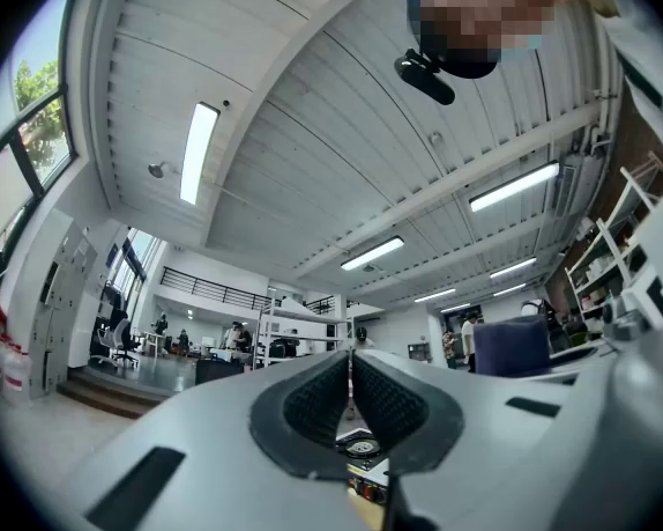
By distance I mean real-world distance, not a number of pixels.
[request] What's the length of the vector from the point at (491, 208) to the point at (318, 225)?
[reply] about 2.79 m
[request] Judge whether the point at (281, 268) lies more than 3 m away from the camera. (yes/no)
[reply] yes
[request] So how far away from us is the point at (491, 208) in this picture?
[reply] about 2.03 m
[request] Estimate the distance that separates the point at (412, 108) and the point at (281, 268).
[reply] about 3.60 m
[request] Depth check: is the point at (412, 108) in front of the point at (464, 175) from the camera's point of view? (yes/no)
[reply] yes
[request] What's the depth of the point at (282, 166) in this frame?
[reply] about 1.76 m
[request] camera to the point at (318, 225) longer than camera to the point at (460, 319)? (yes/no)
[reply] no
